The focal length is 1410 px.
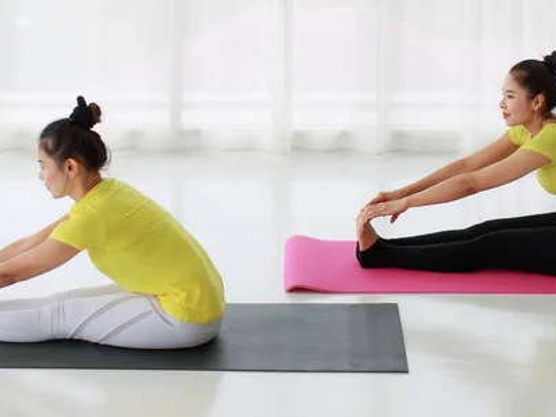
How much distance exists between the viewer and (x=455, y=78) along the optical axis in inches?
245

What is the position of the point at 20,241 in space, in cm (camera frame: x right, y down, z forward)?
(-68, 9, 370)

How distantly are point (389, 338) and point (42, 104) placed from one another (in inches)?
122

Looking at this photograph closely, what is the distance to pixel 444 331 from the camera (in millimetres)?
3733

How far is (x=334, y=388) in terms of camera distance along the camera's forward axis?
10.8 ft

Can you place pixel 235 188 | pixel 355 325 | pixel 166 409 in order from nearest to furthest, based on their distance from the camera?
1. pixel 166 409
2. pixel 355 325
3. pixel 235 188

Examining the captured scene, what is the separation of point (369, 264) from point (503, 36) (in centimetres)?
217

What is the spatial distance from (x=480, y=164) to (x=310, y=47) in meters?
1.98

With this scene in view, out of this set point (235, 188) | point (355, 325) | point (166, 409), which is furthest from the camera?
point (235, 188)

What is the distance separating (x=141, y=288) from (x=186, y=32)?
113 inches

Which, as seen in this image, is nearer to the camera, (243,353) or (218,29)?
(243,353)

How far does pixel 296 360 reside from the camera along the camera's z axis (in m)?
3.46

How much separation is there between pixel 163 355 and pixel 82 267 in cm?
102

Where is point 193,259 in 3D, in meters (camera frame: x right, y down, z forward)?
(-0.21, 0.13, 3.51)

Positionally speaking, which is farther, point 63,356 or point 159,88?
point 159,88

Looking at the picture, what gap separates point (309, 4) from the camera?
6.20 m

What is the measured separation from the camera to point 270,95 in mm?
6285

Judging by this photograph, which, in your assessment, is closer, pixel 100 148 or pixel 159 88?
pixel 100 148

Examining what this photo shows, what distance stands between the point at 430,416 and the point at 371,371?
12.1 inches

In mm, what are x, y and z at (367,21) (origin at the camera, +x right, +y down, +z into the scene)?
(393, -820, 6182)

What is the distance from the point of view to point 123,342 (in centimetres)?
352

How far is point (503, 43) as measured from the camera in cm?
617

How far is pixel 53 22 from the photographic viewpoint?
6213 mm
